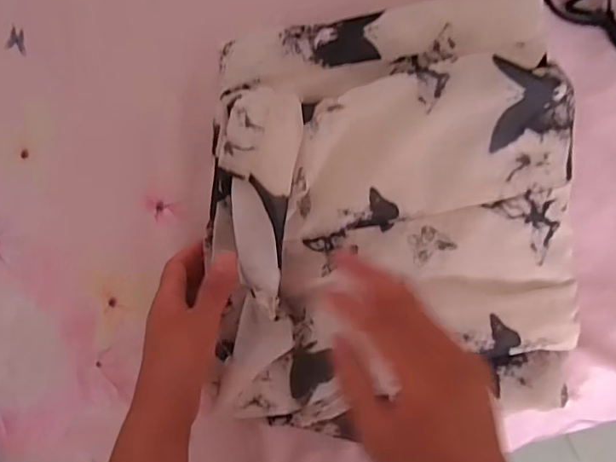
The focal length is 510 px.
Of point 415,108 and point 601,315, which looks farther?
point 601,315

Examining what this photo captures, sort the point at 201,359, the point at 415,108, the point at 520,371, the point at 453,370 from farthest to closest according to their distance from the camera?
the point at 520,371, the point at 415,108, the point at 201,359, the point at 453,370

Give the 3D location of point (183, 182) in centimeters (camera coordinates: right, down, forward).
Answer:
(-11.3, -4.3, 44.0)

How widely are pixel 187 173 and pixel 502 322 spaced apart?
0.274 m

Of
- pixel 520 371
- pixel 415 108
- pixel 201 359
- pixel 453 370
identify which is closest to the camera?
pixel 453 370

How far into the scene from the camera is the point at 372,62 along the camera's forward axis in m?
0.399

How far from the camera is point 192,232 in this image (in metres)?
0.439

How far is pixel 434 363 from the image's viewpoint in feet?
0.851

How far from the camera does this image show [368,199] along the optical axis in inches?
15.12

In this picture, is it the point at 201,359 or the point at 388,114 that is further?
the point at 388,114

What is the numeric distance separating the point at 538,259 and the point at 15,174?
437mm

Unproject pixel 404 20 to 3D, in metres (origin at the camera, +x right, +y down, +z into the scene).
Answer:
(0.066, -0.154, 0.394)

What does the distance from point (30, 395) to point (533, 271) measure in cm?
43.7

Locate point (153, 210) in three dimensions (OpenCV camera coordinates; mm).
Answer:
(-141, -19, 439)

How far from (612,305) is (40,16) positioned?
1.785 ft

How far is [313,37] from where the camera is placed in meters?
0.396

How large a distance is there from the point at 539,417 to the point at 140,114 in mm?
433

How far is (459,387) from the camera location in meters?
0.258

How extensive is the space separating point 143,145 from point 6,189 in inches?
5.41

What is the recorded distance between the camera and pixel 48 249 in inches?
17.22

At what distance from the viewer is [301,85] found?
39.8 centimetres

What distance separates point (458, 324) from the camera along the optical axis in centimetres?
39.5
